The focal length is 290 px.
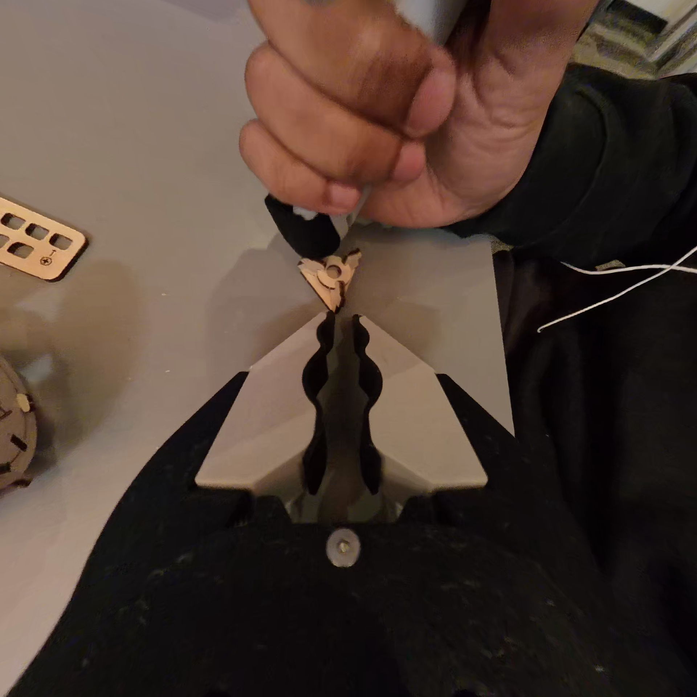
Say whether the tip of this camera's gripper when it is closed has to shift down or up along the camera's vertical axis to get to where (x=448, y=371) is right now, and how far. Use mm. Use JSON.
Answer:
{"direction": "down", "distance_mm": 27}

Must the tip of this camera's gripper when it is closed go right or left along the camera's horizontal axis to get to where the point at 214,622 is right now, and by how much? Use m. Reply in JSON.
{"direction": "left", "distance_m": 0.019}

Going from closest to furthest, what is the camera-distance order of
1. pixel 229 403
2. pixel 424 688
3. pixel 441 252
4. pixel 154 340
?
pixel 424 688 → pixel 229 403 → pixel 154 340 → pixel 441 252

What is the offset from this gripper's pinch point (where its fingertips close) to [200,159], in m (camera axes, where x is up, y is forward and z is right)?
(0.086, 0.002, -0.078)

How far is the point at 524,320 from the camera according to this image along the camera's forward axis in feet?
0.90

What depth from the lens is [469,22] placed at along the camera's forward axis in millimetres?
77

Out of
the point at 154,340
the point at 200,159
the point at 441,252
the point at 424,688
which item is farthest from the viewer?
the point at 441,252

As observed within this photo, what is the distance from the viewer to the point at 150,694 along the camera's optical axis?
1.44 inches

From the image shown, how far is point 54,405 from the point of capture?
0.12 meters

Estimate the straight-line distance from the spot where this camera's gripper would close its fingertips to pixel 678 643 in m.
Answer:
0.24

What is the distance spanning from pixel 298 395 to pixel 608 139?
204 mm

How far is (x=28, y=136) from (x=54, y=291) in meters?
0.08

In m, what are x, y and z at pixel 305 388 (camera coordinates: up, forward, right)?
(-0.012, 0.090, -0.013)

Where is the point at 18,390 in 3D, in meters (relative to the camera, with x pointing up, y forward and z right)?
(-0.015, 0.101, -0.114)

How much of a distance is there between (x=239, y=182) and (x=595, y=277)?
0.29m

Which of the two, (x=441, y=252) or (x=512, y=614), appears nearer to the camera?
(x=512, y=614)

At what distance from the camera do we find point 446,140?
104 mm

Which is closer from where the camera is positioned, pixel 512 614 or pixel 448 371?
pixel 512 614

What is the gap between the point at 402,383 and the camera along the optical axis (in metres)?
0.09

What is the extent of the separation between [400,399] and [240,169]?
0.15 meters

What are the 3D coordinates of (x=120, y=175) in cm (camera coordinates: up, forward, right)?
(8.3, 14.1, -11.0)

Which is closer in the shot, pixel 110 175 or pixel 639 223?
pixel 110 175

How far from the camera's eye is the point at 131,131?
0.15 metres

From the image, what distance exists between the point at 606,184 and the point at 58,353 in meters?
0.28

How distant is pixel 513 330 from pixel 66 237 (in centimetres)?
30.9

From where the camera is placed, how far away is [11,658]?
9.7 cm

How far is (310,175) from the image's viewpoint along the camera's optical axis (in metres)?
0.09
